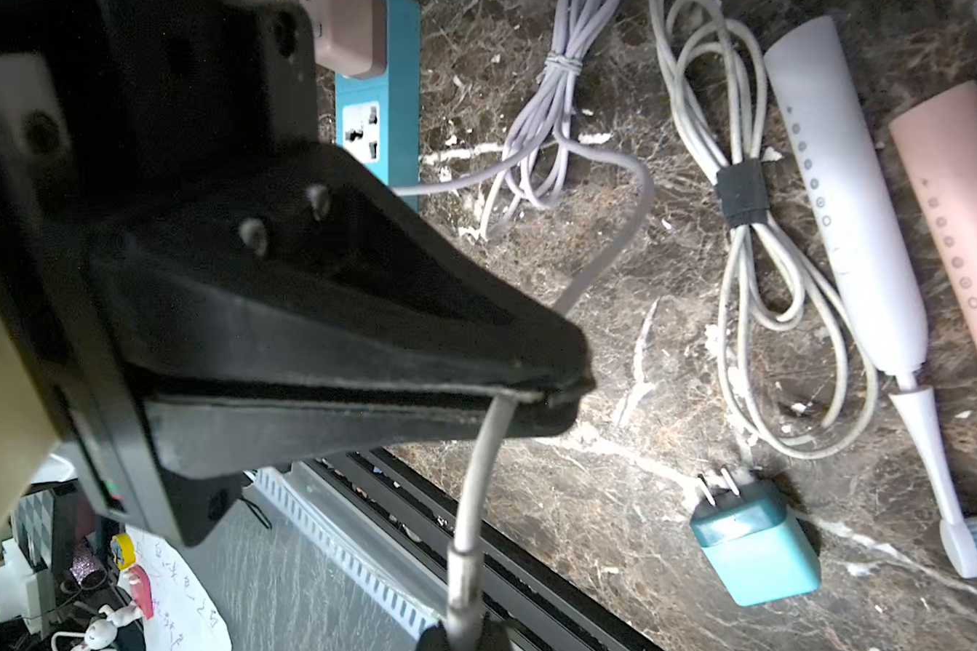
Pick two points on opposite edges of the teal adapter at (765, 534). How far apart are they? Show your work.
True size ≈ 4.4 cm
Endpoints: (712, 567), (795, 516)
Apparent size = sqrt((795 - 712)^2 + (567 - 516)^2) = 97 px
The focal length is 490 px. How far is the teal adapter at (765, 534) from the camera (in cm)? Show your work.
Distance from the camera = focal length * true size / apparent size = 490 * 4.4 / 97 = 22.2 cm
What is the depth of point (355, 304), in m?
0.08
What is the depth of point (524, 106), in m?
0.28
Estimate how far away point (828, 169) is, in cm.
19.8
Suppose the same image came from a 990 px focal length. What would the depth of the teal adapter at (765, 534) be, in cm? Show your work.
Distance from the camera = focal length * true size / apparent size = 990 * 4.4 / 97 = 44.9 cm
